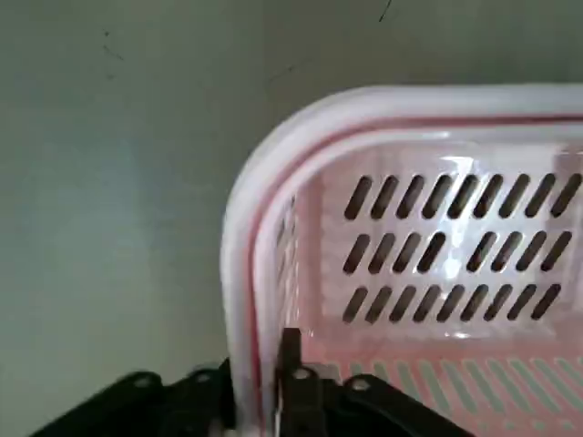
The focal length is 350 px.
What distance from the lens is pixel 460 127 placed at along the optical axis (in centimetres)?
8.3

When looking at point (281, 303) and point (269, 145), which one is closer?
point (269, 145)

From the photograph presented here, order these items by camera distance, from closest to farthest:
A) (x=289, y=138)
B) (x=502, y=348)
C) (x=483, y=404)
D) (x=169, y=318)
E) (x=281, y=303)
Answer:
(x=289, y=138) → (x=281, y=303) → (x=483, y=404) → (x=502, y=348) → (x=169, y=318)

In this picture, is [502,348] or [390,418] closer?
[390,418]

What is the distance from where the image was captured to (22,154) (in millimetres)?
270

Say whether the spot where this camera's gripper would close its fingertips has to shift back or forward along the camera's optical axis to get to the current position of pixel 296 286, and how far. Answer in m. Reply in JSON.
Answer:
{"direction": "forward", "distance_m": 0.071}

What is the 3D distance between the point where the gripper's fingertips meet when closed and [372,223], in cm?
11.8

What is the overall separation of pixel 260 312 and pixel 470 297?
0.696 ft

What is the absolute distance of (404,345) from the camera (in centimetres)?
26.3

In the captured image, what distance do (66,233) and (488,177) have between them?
31.9cm

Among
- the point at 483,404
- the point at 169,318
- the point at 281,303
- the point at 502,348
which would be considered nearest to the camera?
the point at 281,303

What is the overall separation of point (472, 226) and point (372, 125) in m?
0.189

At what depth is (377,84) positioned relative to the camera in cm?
23.3

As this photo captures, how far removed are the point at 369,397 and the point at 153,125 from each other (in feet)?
0.759

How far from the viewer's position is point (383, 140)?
87 mm

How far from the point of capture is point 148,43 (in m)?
0.239

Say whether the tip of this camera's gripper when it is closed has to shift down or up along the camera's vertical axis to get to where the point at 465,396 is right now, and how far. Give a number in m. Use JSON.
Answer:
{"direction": "down", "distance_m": 0.059}

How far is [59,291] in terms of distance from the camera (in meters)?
0.302

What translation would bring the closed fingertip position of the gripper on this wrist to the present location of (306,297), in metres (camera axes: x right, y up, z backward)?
(0.018, 0.000, -0.094)

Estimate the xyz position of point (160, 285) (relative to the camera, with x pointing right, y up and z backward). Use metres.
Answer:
(-0.109, -0.054, -0.291)

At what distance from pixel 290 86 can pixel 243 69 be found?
0.110 ft

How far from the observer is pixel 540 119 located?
81mm

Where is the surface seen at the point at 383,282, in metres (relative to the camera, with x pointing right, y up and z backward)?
(0.065, -0.045, -0.255)

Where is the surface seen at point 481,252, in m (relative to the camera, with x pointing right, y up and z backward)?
(0.134, -0.023, -0.248)

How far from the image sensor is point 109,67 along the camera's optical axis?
0.807 feet

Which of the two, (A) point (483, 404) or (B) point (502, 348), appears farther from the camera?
(B) point (502, 348)

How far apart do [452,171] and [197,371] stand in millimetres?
193
